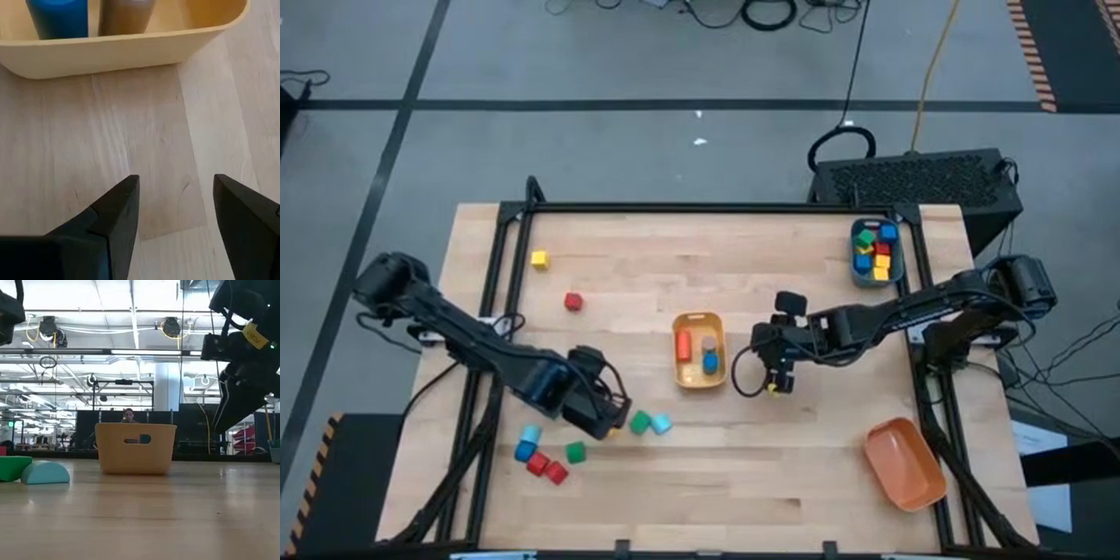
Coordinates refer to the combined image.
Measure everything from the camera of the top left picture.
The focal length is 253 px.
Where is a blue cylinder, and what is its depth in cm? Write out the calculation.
Position in the image: (61, 16)
Opposite edges: (33, 19), (87, 19)
Apparent size = 87 - 33 = 54 px
Real size ≈ 2.6 cm
Depth = focal length * real size / apparent size = 253 * 2.6 / 54 = 12.2 cm
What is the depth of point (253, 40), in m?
0.212
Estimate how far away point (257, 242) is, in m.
0.068
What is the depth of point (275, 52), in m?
0.215
